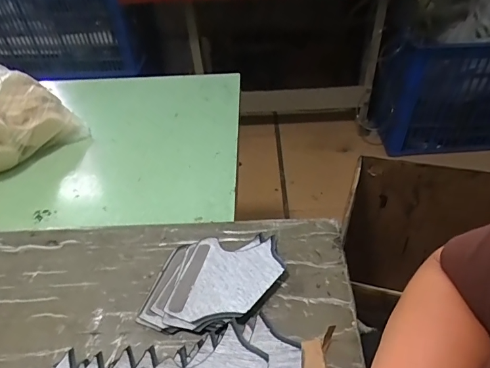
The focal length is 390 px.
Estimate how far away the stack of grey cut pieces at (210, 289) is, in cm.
45.0
